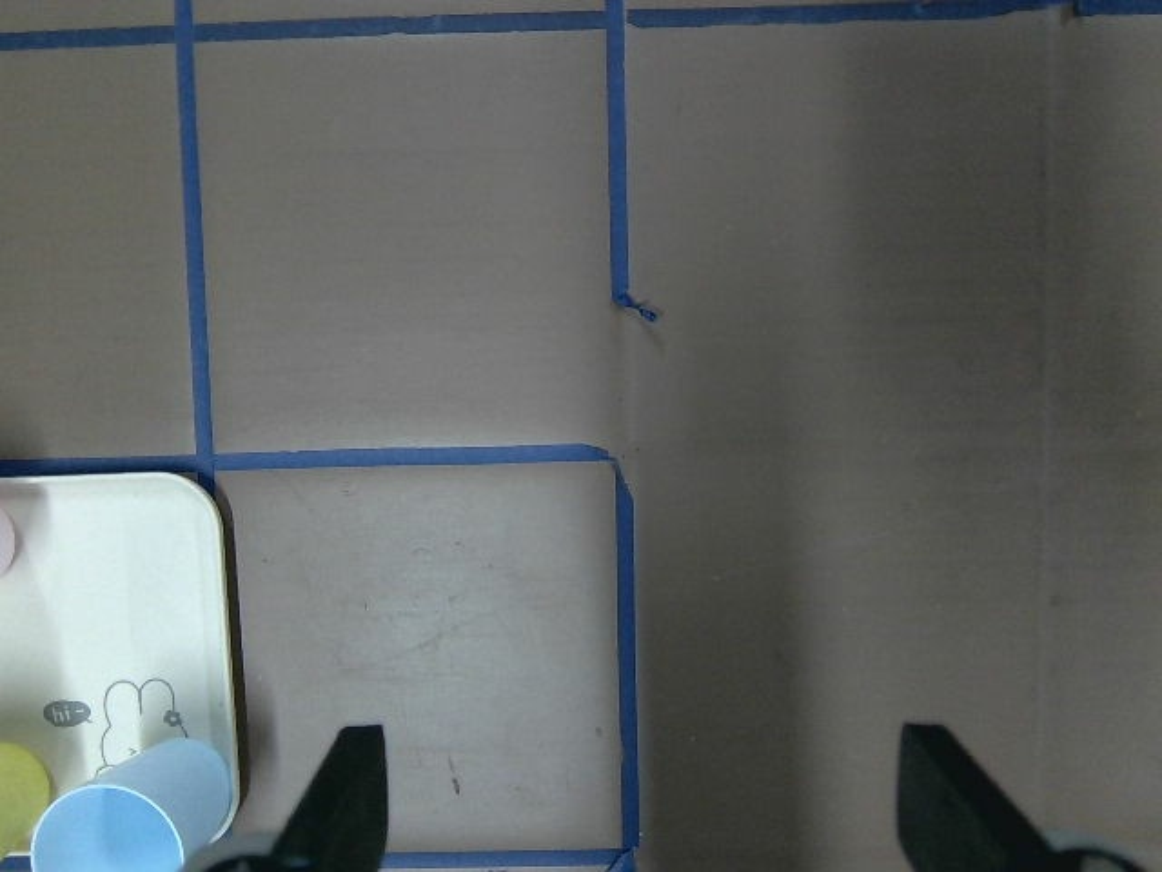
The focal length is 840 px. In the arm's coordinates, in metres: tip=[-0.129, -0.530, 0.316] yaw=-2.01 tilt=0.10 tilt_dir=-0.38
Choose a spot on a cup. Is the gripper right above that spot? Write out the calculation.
Cup: pixel (138, 834)
Where the gripper would land: (616, 531)
Error right in the image: about -0.272 m
Error up in the image: about -0.166 m
Image right, in the arm's axes = (cos(yaw), sin(yaw)) = (cos(-2.01), sin(-2.01)) = (-0.425, -0.905)
Image up, in the arm's axes = (-sin(yaw), cos(yaw)) = (0.905, -0.425)
Move = error right * image right + error up * image up = -0.272 * (-0.425, -0.905) + (-0.166) * (0.905, -0.425) = (-0.035, 0.317) m
New position = tip + move = (-0.129, -0.530) + (-0.035, 0.317) = (-0.164, -0.213) m
Distance to move = sqrt((-0.035)^2 + 0.317^2) = 0.319 m
Lined up (within 0.02 m)? 0.319 >= 0.02, so no
